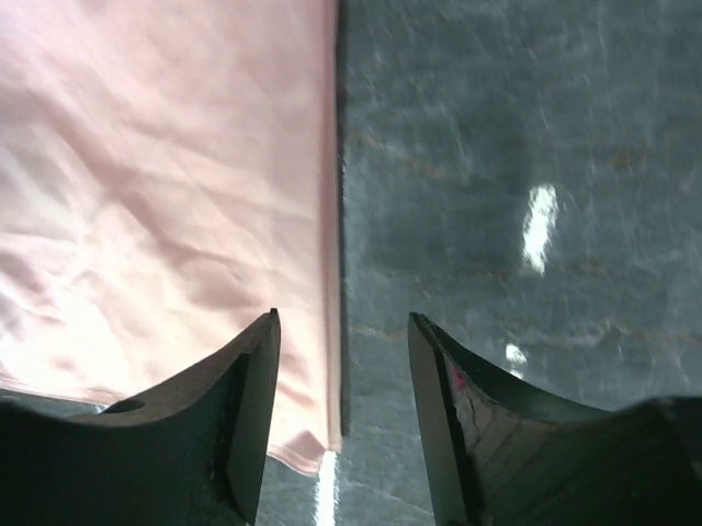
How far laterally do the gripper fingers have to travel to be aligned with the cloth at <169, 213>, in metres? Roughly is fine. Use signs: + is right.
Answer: -0.09
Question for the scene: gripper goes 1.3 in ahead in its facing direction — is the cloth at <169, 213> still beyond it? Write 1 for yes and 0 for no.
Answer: 1
